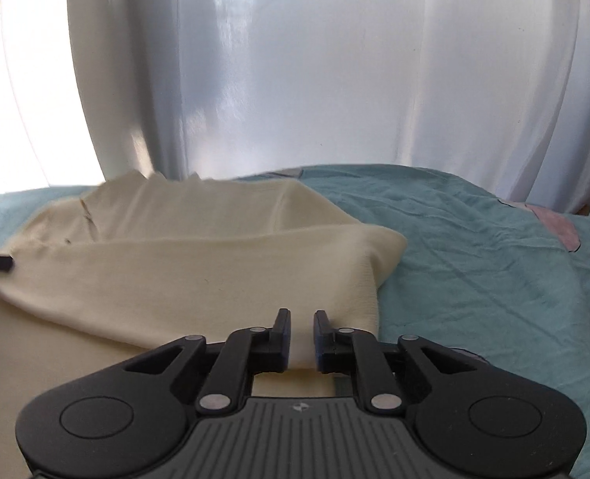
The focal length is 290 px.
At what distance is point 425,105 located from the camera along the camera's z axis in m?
0.342

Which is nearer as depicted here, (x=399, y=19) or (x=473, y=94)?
(x=399, y=19)

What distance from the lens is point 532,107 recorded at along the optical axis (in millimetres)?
298

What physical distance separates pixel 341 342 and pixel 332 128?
348mm

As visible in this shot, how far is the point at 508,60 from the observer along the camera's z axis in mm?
265

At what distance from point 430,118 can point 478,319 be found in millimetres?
289

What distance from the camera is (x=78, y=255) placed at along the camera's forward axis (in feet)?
0.739

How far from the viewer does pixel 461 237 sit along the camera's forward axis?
251 mm

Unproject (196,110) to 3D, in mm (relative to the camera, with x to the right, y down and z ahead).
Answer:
(-139, -183, 372)

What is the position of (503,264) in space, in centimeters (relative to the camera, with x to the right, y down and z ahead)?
(18.8, 2.1, 21.7)

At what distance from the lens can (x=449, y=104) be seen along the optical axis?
333 millimetres

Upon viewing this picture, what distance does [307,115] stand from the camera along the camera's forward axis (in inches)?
14.77

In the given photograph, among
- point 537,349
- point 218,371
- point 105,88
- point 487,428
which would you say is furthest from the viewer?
point 105,88

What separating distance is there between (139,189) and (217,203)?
0.411 feet

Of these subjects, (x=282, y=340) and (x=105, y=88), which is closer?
(x=282, y=340)

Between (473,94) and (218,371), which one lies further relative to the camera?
(473,94)

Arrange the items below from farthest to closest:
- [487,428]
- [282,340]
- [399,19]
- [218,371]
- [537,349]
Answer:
[399,19], [537,349], [282,340], [218,371], [487,428]

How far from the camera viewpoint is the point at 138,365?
0.222ft

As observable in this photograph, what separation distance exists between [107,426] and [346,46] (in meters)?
0.396

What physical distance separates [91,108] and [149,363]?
42.4 centimetres

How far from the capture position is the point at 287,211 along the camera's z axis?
0.275m

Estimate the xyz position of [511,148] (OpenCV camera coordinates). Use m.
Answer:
(0.334, -0.144, 0.350)

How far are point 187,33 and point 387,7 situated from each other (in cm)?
25.3
